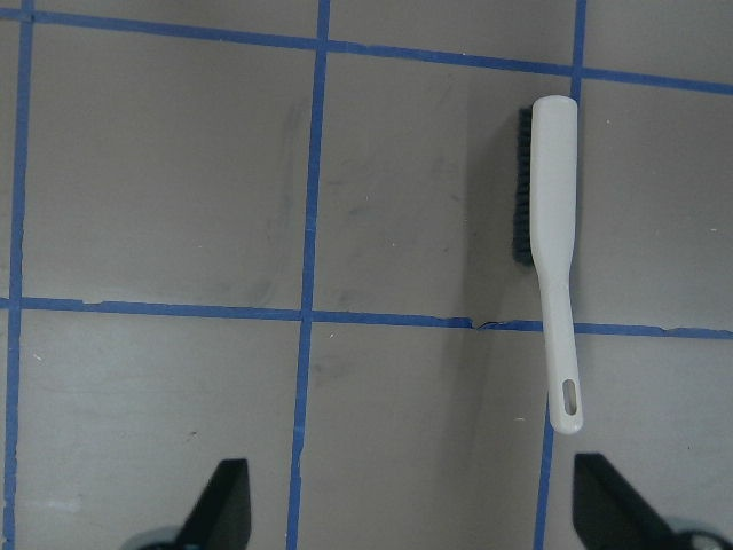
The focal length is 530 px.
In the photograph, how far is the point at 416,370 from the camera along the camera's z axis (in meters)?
0.490

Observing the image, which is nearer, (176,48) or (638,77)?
(176,48)

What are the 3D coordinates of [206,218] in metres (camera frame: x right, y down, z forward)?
(-0.139, -0.051, 0.458)

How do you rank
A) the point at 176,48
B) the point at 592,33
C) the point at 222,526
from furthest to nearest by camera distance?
the point at 592,33, the point at 176,48, the point at 222,526

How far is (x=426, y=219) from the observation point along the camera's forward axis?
481 millimetres

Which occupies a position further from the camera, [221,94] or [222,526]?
[221,94]

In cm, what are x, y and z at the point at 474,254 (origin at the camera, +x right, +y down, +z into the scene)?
(9.8, -2.0, 48.9)

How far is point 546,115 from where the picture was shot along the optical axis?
17.18 inches

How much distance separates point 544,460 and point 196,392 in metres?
0.332

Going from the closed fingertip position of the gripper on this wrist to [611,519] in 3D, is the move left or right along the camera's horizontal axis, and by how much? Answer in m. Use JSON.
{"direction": "right", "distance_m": 0.044}

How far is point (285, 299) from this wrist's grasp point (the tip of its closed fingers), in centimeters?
32.4

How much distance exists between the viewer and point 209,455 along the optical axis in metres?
0.472

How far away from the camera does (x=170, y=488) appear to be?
470 mm

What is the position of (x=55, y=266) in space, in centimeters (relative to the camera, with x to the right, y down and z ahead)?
(-26.2, -0.9, 44.6)

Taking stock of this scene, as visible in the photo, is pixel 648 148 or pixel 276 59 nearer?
pixel 276 59

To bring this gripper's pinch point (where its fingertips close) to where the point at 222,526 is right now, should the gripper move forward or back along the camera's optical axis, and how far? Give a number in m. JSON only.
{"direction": "back", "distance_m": 0.042}

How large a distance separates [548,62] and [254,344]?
36.8 cm

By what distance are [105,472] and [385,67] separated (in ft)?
1.414

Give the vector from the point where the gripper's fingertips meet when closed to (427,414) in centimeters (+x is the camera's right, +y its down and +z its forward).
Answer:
(4.3, 7.0, 33.3)

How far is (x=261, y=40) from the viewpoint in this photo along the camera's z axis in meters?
0.453

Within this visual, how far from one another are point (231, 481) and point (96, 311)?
14.91 inches

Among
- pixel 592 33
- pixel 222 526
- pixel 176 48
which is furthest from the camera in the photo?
pixel 592 33

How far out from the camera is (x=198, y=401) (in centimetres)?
46.8

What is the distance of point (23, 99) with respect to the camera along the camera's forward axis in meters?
0.433

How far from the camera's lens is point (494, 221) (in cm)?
48.9

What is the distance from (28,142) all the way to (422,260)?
346 mm

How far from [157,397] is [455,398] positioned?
26.7 cm
